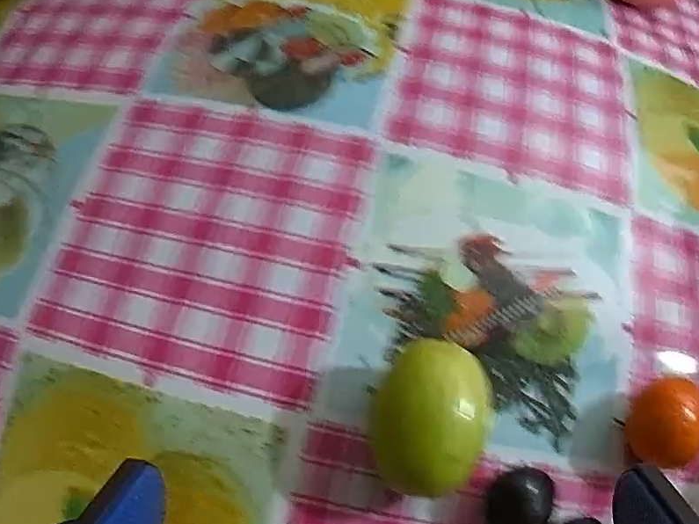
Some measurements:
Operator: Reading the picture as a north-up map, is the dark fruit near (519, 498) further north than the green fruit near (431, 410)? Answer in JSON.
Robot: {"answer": "no"}
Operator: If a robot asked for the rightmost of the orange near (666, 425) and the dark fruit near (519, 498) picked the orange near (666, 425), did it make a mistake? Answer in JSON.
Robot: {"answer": "no"}
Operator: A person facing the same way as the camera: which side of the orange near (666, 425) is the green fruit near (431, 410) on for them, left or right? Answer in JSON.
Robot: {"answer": "left"}
